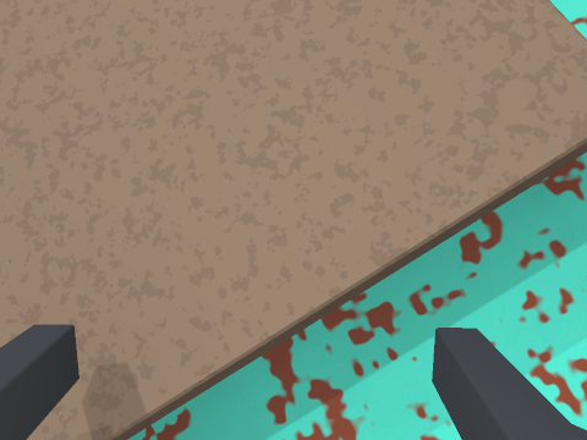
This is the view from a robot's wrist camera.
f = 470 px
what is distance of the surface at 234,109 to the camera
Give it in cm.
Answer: 12.7 cm
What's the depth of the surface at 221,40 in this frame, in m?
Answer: 0.132 m
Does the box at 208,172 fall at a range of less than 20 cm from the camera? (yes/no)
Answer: yes
